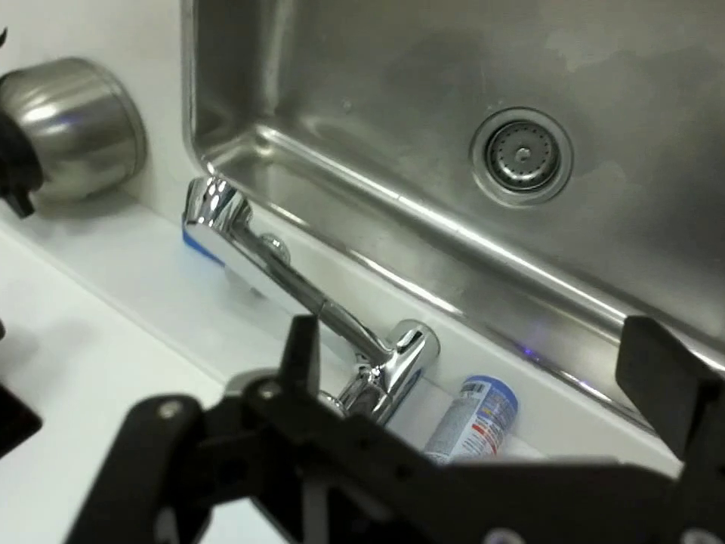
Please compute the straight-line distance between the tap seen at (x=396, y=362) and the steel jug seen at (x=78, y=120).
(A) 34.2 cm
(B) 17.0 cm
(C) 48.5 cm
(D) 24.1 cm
C
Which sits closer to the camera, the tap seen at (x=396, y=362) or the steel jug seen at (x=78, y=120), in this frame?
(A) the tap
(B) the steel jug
A
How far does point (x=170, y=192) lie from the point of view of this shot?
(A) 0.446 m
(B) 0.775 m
B
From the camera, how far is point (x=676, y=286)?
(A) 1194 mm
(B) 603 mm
B
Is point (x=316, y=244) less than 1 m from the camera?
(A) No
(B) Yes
B
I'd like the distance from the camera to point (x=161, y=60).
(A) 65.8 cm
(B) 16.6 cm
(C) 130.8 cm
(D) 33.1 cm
A
